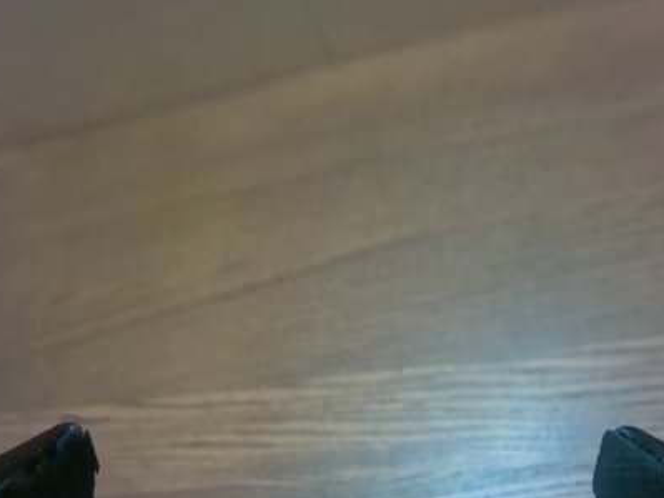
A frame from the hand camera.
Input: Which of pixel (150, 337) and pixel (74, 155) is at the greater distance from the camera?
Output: In this photo, of pixel (150, 337) and pixel (74, 155), the more distant one is pixel (74, 155).
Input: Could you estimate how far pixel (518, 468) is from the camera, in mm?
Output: Along the camera's viewing axis, pixel (518, 468) is 333 mm out.
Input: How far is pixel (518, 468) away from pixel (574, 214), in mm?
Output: The actual distance between pixel (518, 468) and pixel (574, 214) is close to 200 mm.
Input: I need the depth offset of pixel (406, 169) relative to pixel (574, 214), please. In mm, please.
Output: Measured from the camera, pixel (406, 169) sits behind pixel (574, 214) by 78 mm.
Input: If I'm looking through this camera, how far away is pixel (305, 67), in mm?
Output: From where the picture was taken, pixel (305, 67) is about 622 mm away.
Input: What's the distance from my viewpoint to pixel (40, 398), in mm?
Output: Relative to the camera, pixel (40, 398) sits at a depth of 479 mm.
